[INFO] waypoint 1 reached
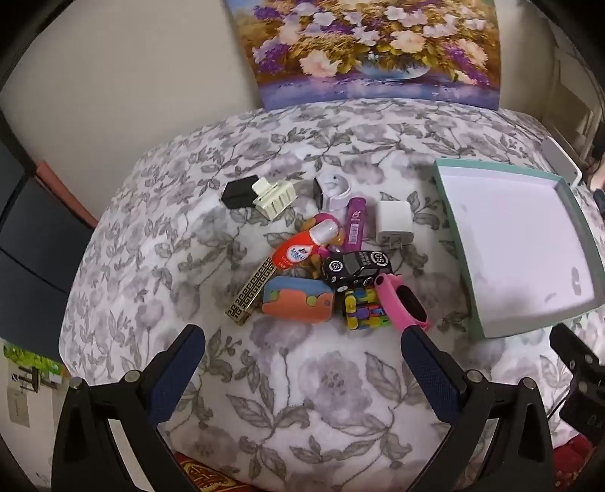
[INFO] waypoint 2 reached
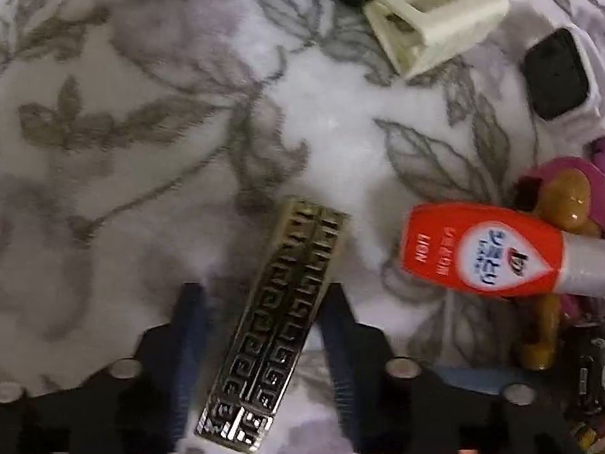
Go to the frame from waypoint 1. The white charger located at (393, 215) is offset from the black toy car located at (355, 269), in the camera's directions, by 2.0 in right, 2.2 in up and 1.2 in forward.
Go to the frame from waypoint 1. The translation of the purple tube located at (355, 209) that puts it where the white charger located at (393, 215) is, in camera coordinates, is 1.3 in right, 0.5 in down and 1.4 in back.
